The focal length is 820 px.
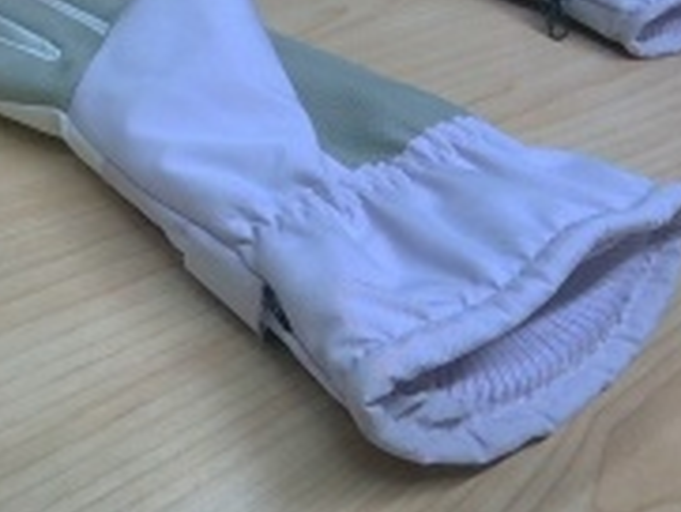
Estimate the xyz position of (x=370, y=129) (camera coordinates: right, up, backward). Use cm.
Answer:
(0.7, 3.3, -21.3)

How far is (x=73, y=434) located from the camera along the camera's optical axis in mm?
160

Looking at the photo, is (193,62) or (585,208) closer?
(585,208)

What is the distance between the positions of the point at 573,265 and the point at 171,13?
0.130 meters

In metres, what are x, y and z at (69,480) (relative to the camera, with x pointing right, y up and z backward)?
(-0.051, -0.042, -0.152)

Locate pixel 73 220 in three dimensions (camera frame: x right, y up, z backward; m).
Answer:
(-0.073, 0.010, -0.217)

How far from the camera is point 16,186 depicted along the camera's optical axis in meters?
0.227

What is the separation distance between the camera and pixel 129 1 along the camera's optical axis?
0.760 feet

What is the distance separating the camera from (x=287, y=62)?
0.825 feet

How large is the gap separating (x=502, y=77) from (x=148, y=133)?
178 millimetres

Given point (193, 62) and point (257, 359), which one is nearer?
point (257, 359)

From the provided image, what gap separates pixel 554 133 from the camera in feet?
0.974

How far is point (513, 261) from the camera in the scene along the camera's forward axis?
164mm

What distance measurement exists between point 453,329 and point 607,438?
56 mm

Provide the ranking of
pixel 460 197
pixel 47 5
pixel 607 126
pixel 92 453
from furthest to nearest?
pixel 607 126
pixel 47 5
pixel 460 197
pixel 92 453

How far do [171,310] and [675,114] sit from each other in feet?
0.715

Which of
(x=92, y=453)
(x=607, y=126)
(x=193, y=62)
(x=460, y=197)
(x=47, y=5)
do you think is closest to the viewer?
(x=92, y=453)

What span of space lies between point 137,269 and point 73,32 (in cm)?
9.9

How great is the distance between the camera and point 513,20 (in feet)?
1.259

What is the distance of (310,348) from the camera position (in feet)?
0.500

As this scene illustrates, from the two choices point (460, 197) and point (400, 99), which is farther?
point (400, 99)

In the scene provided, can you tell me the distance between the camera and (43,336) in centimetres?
18.1
